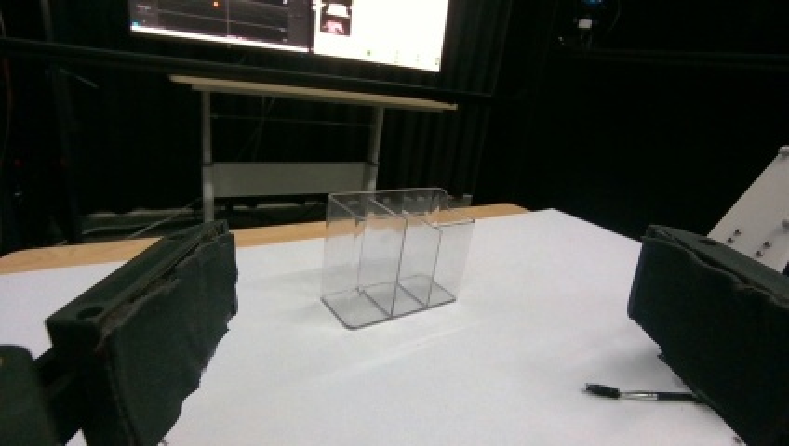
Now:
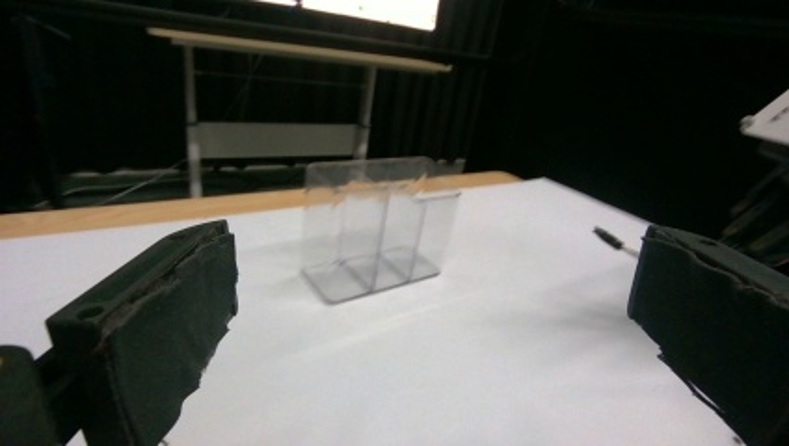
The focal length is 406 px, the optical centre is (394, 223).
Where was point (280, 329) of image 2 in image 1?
[303, 353]
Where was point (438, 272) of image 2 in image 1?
[454, 298]
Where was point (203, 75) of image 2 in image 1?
[219, 118]
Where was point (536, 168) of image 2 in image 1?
[544, 199]
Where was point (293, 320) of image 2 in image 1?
[315, 345]
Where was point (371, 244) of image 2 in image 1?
[389, 272]
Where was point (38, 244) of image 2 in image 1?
[71, 274]
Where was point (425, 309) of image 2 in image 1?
[443, 334]
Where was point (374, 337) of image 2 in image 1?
[395, 360]
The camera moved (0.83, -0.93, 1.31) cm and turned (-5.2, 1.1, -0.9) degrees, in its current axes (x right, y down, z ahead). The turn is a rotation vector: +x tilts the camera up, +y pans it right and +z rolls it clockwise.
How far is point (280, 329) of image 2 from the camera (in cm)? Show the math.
Match in image 1: (303, 353)
Lens distortion: small
Corrected for the turn = (303, 353) rotated by (5.2, -1.1, 0.9) degrees = (295, 312)
Shift in y = 312 - 329 = -17 px
Pixels from centre = 312 - 223 = 89 px
Depth = (focal length · move down - pixels from centre · move ahead) / shift = (406 · (-0.93) - 89 · 1.31) / (-17) = (-377.58 - 116.59) / (-17) = -494.17 / (-17) = 29.1 cm
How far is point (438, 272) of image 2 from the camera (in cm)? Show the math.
Match in image 1: (454, 298)
Lens distortion: small
Corrected for the turn = (454, 298) rotated by (5.2, -1.1, 0.9) degrees = (444, 261)
Shift in y = 261 - 272 = -11 px
Pixels from centre = 261 - 223 = 38 px
Depth = (focal length · move down - pixels from centre · move ahead) / shift = (406 · (-0.93) - 38 · 1.31) / (-11) = (-377.58 - 49.78) / (-11) = -427.36 / (-11) = 38.9 cm
